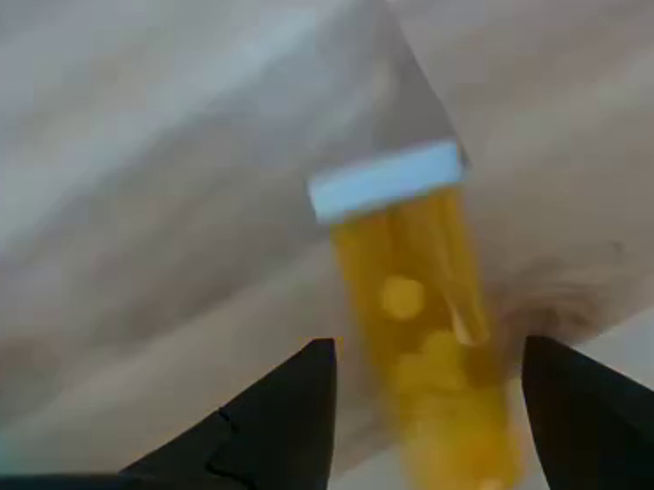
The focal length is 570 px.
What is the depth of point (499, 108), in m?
0.114
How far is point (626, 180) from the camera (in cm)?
11.6
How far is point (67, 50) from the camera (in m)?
0.112
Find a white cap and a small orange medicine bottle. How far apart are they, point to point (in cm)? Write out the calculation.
White cap: at (385, 180), depth ≈ 10.5 cm
Small orange medicine bottle: at (425, 365), depth ≈ 11.3 cm
Gap across the image ≈ 3.6 cm
Depth gap = 11.3 - 10.5 = 0.8 cm
Straight-line distance = √(gap across the image² + depth gap²) = √(3.6² + 0.8²) = 3.7 cm
